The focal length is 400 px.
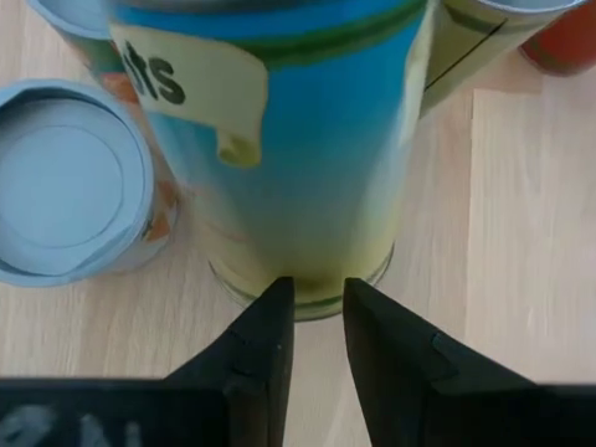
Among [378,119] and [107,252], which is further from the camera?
[107,252]

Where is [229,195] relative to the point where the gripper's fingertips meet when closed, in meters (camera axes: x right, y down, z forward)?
(-0.020, -0.025, -0.022)

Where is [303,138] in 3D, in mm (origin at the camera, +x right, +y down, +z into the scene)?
(1, -15, 73)

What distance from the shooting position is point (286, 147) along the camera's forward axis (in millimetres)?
74

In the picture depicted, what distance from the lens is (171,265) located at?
20.8 cm

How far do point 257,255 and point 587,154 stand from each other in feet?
0.85

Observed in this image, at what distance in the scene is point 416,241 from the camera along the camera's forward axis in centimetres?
24.4

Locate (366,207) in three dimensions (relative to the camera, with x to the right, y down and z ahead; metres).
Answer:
(0.017, -0.004, 0.100)

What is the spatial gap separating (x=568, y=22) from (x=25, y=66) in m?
0.30

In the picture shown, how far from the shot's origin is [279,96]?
65 mm

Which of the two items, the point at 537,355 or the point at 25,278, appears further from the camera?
the point at 537,355

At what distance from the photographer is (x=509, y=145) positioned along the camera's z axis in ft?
0.85

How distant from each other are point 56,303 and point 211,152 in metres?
0.18

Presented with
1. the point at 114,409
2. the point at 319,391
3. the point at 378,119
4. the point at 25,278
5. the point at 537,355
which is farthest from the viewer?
the point at 537,355

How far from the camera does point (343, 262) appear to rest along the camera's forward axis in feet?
0.37

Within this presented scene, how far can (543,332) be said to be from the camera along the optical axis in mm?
253

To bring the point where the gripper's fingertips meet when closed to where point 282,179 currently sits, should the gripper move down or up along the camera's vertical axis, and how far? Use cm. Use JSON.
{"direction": "up", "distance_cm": 2.7}

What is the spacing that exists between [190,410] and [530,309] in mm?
269

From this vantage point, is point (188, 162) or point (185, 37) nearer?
point (185, 37)

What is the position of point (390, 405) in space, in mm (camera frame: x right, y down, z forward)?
(15, 31, 69)

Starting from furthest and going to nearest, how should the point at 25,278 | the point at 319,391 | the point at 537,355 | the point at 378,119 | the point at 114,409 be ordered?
the point at 537,355 > the point at 319,391 > the point at 25,278 > the point at 378,119 > the point at 114,409

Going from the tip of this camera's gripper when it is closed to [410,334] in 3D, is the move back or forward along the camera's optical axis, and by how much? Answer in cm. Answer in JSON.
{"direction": "back", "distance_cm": 3.8}

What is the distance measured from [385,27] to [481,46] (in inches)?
2.85

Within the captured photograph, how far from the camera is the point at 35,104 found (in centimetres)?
12.4

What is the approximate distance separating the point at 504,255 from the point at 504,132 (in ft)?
0.25

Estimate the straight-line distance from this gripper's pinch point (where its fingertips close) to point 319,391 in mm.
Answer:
94

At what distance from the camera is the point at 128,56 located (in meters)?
0.07
